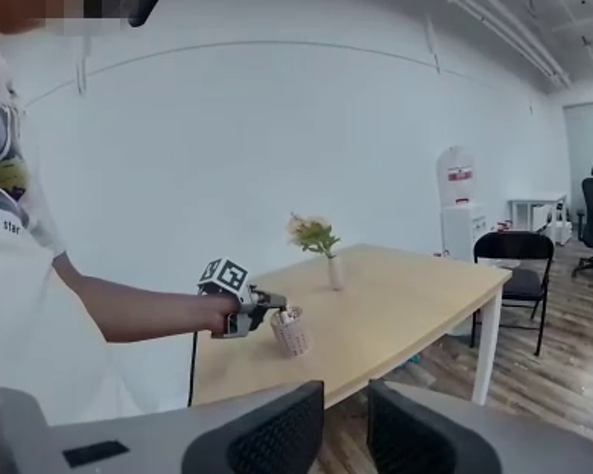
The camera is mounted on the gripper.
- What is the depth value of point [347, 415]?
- approx. 96.8 cm
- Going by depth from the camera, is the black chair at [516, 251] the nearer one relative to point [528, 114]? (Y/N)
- Y
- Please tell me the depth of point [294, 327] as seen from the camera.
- approx. 49.5 cm
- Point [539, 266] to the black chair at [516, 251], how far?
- approx. 171.0 cm
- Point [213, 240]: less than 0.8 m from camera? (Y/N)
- N
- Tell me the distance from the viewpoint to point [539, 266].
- approx. 166.8 cm
